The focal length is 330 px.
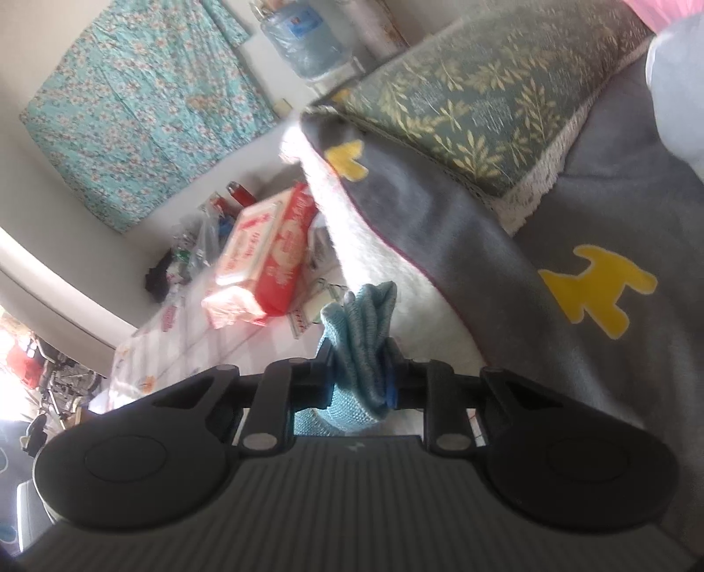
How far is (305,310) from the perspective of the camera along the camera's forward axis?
1.090 ft

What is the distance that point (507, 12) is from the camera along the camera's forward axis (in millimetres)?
272

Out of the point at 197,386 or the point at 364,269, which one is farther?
the point at 364,269

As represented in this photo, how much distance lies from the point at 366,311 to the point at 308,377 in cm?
3.8

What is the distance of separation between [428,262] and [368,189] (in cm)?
8.3

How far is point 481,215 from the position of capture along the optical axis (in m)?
0.19

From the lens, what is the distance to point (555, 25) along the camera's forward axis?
0.23 meters

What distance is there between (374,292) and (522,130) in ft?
0.61

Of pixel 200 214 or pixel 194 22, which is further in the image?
pixel 200 214

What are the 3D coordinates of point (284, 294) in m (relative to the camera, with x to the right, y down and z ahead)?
(-0.078, 0.021, 0.350)

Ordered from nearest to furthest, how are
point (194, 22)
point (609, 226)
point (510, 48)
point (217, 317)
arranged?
point (609, 226) < point (510, 48) < point (217, 317) < point (194, 22)

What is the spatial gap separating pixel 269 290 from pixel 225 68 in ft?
5.24

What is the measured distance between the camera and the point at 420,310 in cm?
18.4

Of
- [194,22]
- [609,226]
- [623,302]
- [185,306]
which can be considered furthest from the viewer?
[194,22]

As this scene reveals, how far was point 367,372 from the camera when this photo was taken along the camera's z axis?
11.4 centimetres

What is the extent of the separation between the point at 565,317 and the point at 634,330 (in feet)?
0.15

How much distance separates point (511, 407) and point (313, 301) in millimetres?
278

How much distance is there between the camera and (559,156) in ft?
0.68

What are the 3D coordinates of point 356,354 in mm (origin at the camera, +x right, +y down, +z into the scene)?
(0, 29, 117)

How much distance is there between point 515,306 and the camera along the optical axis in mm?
156

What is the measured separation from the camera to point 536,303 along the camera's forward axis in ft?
0.49

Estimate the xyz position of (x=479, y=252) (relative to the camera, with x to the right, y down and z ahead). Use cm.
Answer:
(7.0, -1.3, 18.0)

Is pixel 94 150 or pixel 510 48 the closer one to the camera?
pixel 510 48
